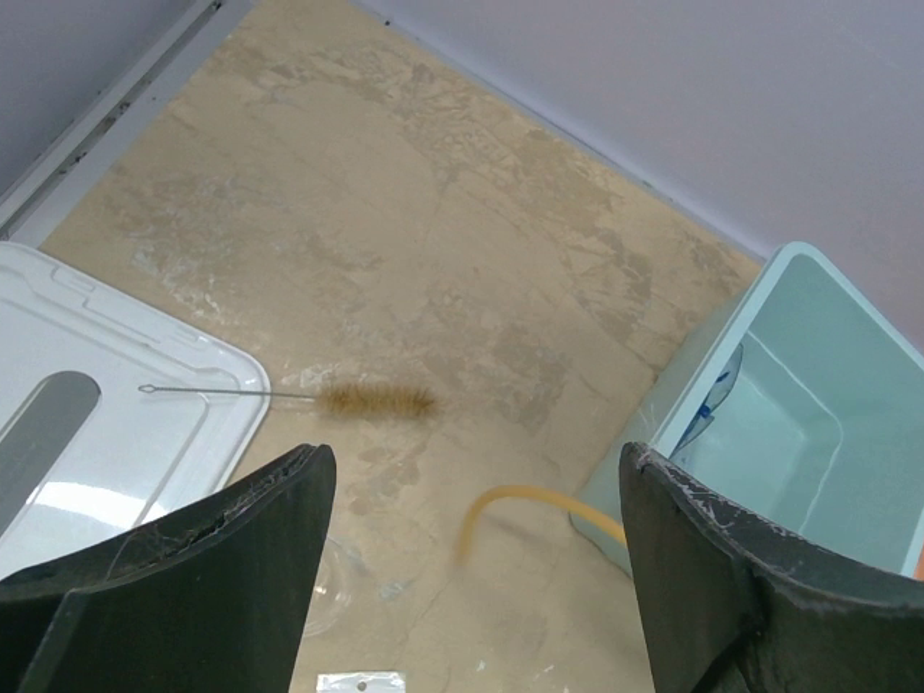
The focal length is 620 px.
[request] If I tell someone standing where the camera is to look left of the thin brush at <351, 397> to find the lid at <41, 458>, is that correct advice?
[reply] Yes.
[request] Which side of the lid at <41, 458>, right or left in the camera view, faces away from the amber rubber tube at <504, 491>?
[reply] Left.
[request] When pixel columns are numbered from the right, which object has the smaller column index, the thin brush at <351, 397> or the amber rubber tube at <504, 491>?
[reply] The amber rubber tube.
